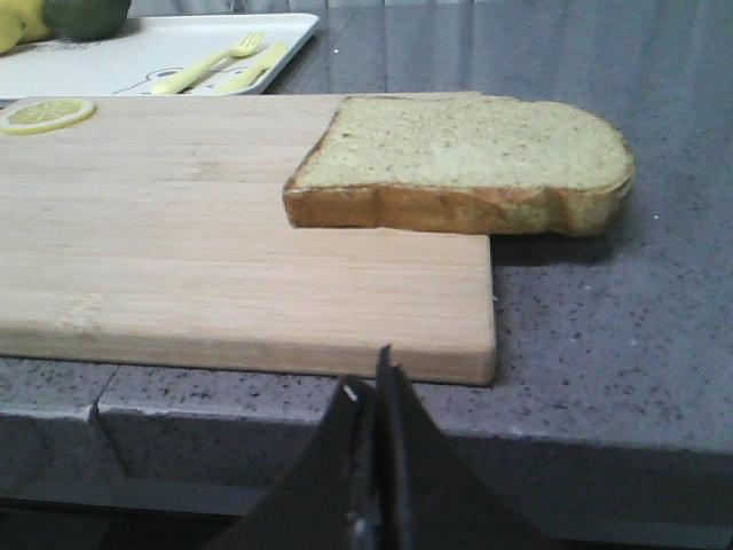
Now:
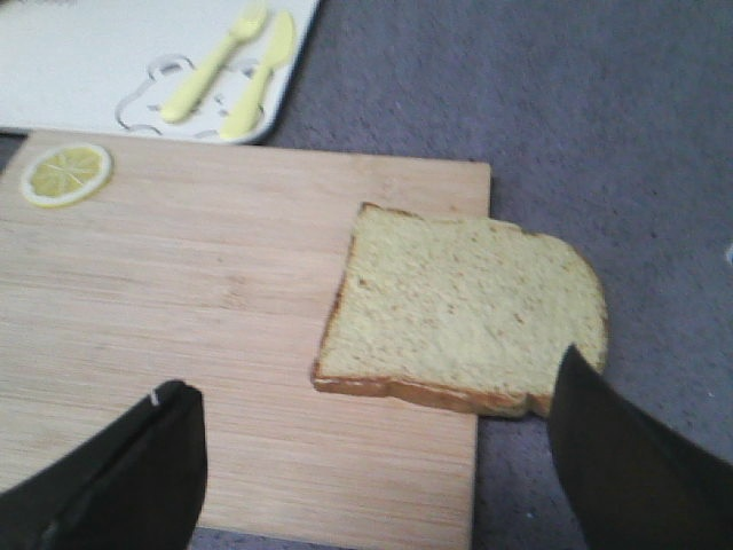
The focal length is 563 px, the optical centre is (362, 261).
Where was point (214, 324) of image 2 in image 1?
[179, 190]
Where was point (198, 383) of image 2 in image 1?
[151, 227]
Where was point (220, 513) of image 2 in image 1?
[157, 321]
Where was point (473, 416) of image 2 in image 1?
[484, 236]
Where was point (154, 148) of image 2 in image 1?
[139, 99]
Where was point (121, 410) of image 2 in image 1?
[53, 251]
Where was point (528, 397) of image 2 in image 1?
[547, 191]
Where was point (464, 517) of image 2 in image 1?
[480, 307]
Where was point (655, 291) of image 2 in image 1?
[677, 167]
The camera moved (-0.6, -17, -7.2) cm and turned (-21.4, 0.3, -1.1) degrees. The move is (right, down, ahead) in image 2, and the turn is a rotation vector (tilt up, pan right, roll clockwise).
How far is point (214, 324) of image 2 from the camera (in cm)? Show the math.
Same point in image 1: (179, 190)
Lens distortion: small
With the camera's turn undone = (179, 190) rotated by (21.4, -0.3, 1.1) degrees = (155, -50)
Disparity in y = -50 - 324 = -374 px
Pixels from centre = -50 - 261 = -311 px
Depth = (focal length × move down - pixels from centre × move ahead) / disparity = (563 × (-17) - (-311) × (-7.2)) / (-374) = (-9571 - 2239.2) / (-374) = -11810.2 / (-374) = 31.6 cm
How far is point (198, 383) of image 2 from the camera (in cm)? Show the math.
Same point in image 1: (151, 227)
Lens distortion: small
With the camera's turn undone = (151, 227) rotated by (21.4, -0.3, 1.1) degrees = (129, -5)
Disparity in y = -5 - 383 = -388 px
Pixels from centre = -5 - 261 = -266 px
Depth = (focal length × move down - pixels from centre × move ahead) / disparity = (563 × (-17) - (-266) × (-7.2)) / (-388) = (-9571 - 1915.2) / (-388) = -11486.2 / (-388) = 29.6 cm
